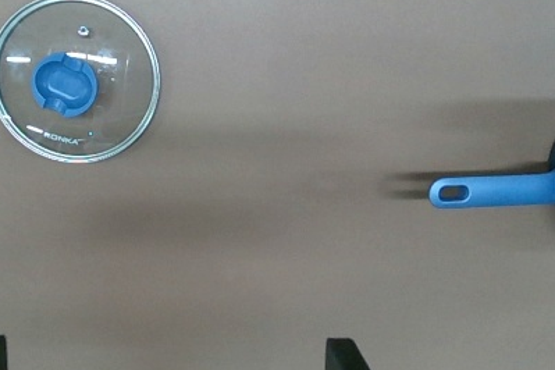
Input: What movement along the gripper's own three axes takes its tips to the blue knob? [mm]
Output: Left 119 millimeters / up 90 millimeters / forward 347 millimeters
